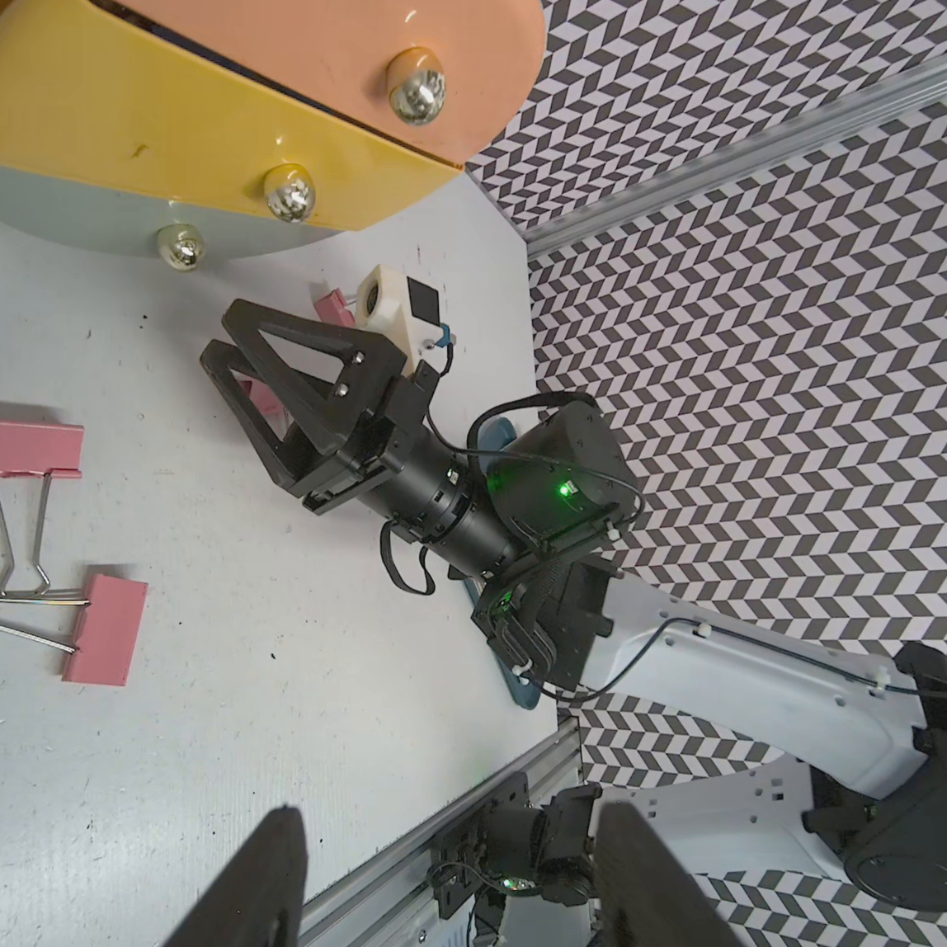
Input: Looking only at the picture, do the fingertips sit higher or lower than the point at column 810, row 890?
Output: The fingertips are higher in the picture.
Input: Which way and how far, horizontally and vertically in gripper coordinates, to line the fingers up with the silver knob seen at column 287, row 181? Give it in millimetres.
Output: To line the gripper up with the silver knob seen at column 287, row 181 in its own frame, it should move 59 millimetres left and 97 millimetres up.
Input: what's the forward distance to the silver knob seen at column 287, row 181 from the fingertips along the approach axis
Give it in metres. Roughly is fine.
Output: Around 0.21 metres to go.
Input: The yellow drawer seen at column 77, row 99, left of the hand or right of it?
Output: Left, no doubt.
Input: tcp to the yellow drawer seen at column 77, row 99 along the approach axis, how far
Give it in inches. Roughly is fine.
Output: 6 inches forward.
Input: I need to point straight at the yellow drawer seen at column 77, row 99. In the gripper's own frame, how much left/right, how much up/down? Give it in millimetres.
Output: The gripper should go 106 millimetres left and 115 millimetres up.
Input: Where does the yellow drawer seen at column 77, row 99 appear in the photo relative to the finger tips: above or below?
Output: In the photo, the yellow drawer seen at column 77, row 99 is above the finger tips.
